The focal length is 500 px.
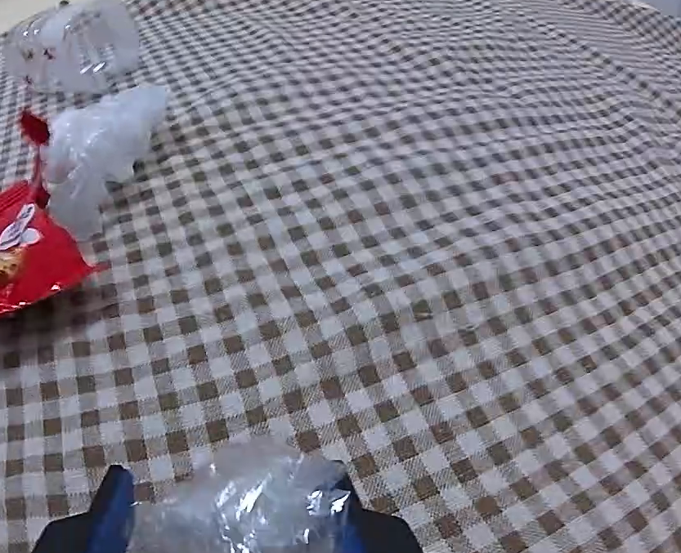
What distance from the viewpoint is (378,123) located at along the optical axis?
24.4 cm

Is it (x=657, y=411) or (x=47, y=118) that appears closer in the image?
(x=657, y=411)

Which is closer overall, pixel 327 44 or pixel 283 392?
pixel 283 392

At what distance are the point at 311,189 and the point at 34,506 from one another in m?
0.15

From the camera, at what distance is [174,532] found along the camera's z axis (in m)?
0.10

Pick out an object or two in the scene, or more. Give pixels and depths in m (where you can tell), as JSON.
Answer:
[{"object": "clear crumpled plastic bag", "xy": [239, 526]}, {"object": "bottle", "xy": [75, 48], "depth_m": 0.259}, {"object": "bedspread", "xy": [476, 214], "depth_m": 0.198}, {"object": "red cookie packet", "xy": [2, 263], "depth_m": 0.143}]

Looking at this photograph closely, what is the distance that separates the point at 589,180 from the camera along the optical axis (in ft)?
0.74

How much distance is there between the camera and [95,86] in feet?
0.91

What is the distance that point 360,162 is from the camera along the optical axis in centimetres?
21.8

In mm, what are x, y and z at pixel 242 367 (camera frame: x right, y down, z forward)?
(-28, 26, 140)

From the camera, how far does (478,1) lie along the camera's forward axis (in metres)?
0.44

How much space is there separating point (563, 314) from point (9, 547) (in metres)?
0.18

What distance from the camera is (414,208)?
0.648 ft

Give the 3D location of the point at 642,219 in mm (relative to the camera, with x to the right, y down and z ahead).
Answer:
(145, -32, 208)

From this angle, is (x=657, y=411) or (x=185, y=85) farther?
(x=185, y=85)

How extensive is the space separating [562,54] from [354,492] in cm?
38.7

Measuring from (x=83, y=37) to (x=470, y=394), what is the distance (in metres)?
0.29

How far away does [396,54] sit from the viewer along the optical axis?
0.32 metres
